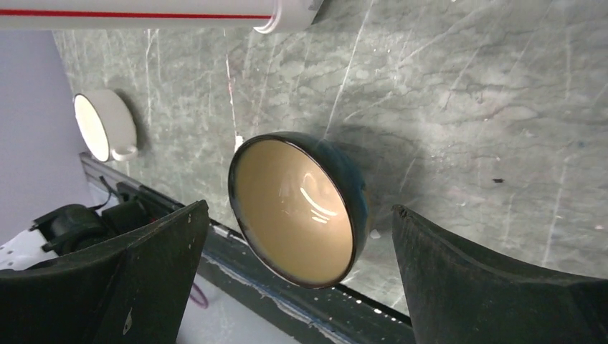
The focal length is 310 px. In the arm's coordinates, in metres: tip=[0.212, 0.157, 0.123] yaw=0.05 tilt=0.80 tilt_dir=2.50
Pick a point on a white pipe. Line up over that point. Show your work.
White pipe: pixel (275, 16)
Going straight down, the gripper lands at: (397, 149)
Offset right in the image ≈ -0.070 m
Offset up in the image ≈ 0.090 m
Image right, in the arm's axes = (cos(yaw), sin(yaw)) = (cos(0.05), sin(0.05)) = (0.999, 0.050)
Image up, in the arm's axes = (-sin(yaw), cos(yaw)) = (-0.050, 0.999)
Move = offset right × image right + offset up × image up = -0.070 × (0.999, 0.050) + 0.090 × (-0.050, 0.999) = (-0.074, 0.086) m
Target = tip + move = (0.212, 0.157) + (-0.074, 0.086) = (0.138, 0.243) m
Length of the move = √((-0.074)² + 0.086²) = 0.113 m
Already lined up (within 0.02 m)? 0.113 ≥ 0.02, so no
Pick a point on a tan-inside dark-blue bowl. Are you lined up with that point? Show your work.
Tan-inside dark-blue bowl: pixel (296, 184)
Going straight down, the gripper lands at: (397, 149)
Offset right in the image ≈ -0.078 m
Offset up in the image ≈ -0.042 m
Image right, in the arm's axes = (cos(yaw), sin(yaw)) = (cos(0.05), sin(0.05)) = (0.999, 0.050)
Image up, in the arm's axes = (-sin(yaw), cos(yaw)) = (-0.050, 0.999)
Move = offset right × image right + offset up × image up = -0.078 × (0.999, 0.050) + (-0.042) × (-0.050, 0.999) = (-0.076, -0.046) m
Target = tip + move = (0.212, 0.157) + (-0.076, -0.046) = (0.136, 0.111) m
Length of the move = √((-0.076)² + (-0.046)²) = 0.089 m
Lined up (within 0.02 m)? 0.089 ≥ 0.02, so no
